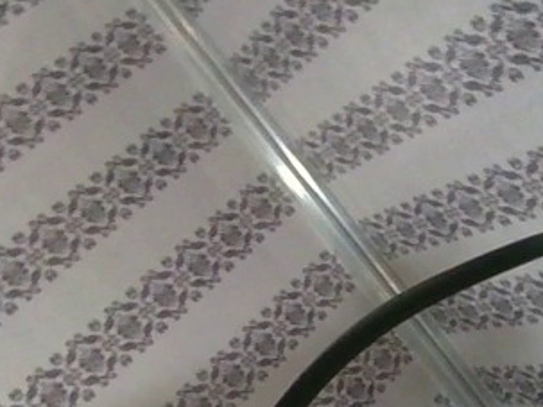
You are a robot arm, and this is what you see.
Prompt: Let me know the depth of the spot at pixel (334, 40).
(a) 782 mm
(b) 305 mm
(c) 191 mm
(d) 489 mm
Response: a

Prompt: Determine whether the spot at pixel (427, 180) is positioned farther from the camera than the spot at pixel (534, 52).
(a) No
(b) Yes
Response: b

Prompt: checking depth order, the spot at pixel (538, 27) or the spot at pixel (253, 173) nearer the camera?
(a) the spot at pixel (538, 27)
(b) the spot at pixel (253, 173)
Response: a

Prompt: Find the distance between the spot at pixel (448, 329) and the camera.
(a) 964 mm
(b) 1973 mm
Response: a

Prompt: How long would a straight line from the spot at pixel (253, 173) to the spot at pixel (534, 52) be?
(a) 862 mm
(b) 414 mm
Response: b

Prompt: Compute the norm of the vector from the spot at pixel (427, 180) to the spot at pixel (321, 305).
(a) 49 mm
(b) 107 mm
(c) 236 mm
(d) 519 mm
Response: c

